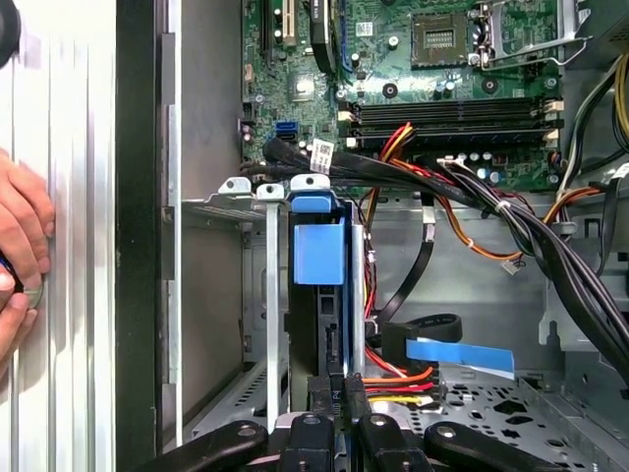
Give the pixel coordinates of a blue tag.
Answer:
[459, 355]

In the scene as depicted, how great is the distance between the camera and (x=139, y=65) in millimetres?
165

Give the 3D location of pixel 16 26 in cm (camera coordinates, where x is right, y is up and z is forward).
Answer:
(-28.2, 20.4, 36.8)

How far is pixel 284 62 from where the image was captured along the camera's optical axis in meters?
0.32

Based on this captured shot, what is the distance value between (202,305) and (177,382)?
0.255 ft

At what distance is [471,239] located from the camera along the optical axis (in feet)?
1.01

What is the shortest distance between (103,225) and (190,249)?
0.581 feet

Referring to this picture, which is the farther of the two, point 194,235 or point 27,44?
point 27,44

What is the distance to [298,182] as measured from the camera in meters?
0.17

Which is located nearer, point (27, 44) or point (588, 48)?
point (588, 48)

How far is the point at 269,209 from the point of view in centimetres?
17.6

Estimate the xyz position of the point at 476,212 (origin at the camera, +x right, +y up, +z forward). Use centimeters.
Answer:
(12.9, 2.2, 30.8)

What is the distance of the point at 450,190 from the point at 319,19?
135mm

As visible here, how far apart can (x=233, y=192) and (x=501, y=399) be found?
0.24 m

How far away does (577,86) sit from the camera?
0.29 meters

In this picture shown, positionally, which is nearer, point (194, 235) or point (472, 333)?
point (194, 235)

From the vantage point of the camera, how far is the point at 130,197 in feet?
0.54

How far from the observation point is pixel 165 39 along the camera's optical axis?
0.553 ft
